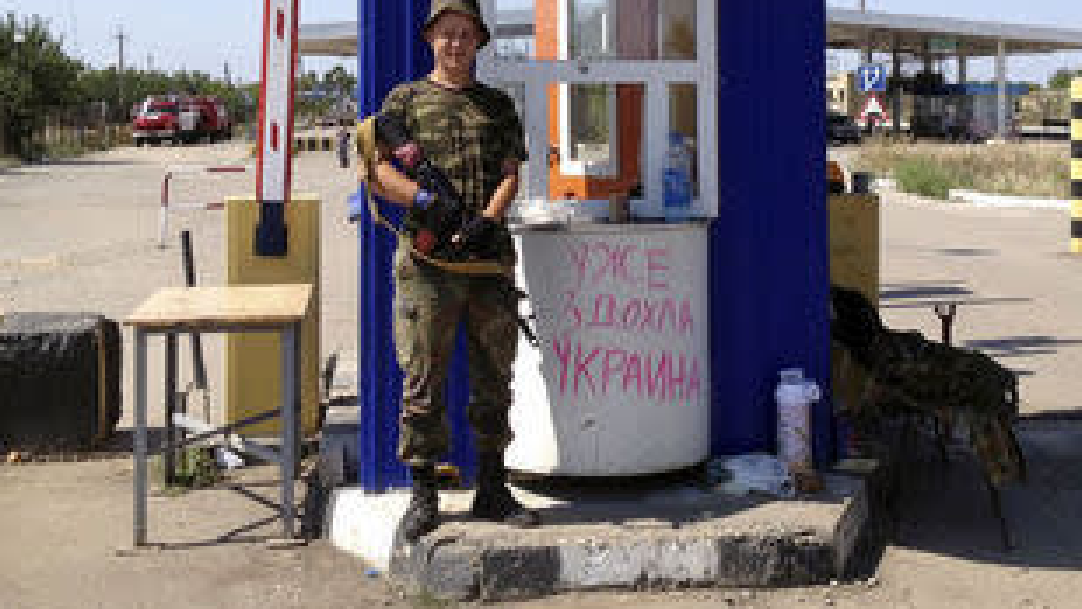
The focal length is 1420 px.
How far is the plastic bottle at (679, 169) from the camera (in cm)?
564.5
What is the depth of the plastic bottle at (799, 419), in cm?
557.4
